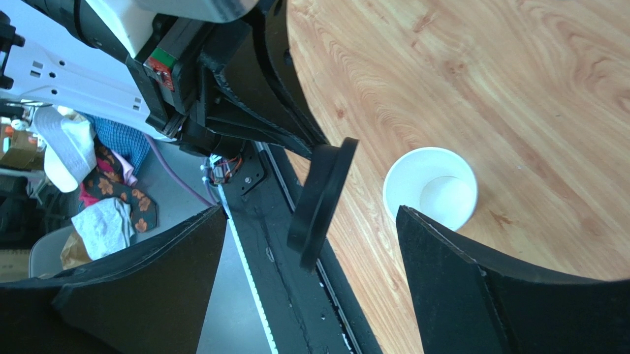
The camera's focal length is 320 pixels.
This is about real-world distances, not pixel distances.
how far is it pixel (152, 72) to pixel (307, 199)
Reply in plain English. Answer: Somewhere around 9.5 centimetres.
How far is pixel (213, 85) from pixel (560, 101)? Reply in plain English. Answer: Approximately 36.4 centimetres.
Camera-to-pixel (560, 101) range? Reply in plain English. Answer: About 33.3 centimetres.
Please report the distance between the lens and pixel (152, 72). Reply in plain English. Answer: It's about 11.9 centimetres away.
Would pixel (307, 199) be more than 8 centimetres from the camera in this shot? Answer: Yes.
farther from camera: pixel (380, 147) or pixel (537, 56)? Reply in plain English. Answer: Pixel (380, 147).
At what distance from the camera does pixel (213, 85) appear? Reply in plain English. Answer: Roughly 14.7 centimetres.
Depth of pixel (517, 322) from the viewer? Reply in plain English. Answer: The camera is 6.1 centimetres from pixel (517, 322).
